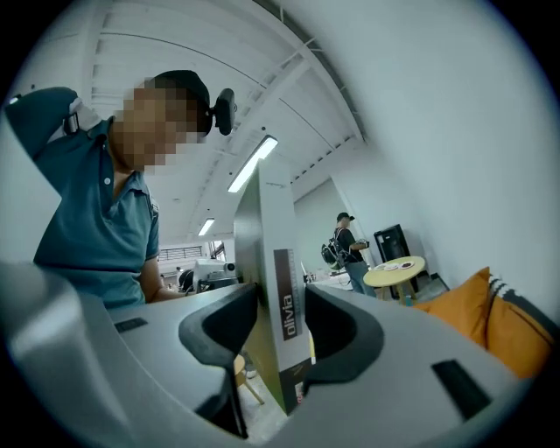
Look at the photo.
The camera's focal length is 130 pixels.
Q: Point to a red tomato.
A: No red tomato in view, so I can't say.
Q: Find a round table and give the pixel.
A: <395, 270>
